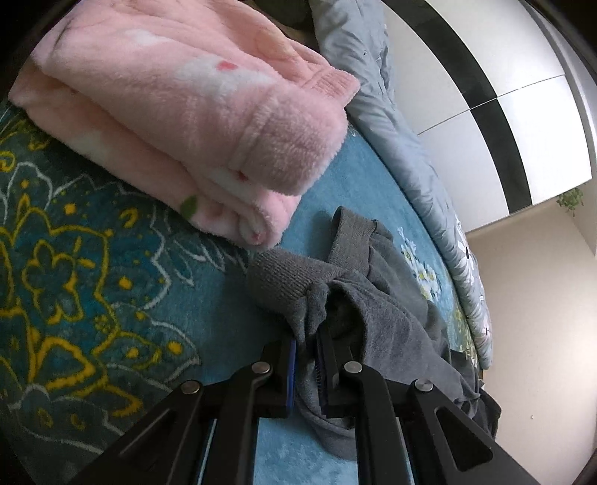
the spot at (468, 342) distance to camera - 69 cm
spatial distance the spot at (498, 274) to the spot at (446, 287) - 267 cm
the spot at (297, 296) camera range - 11 cm
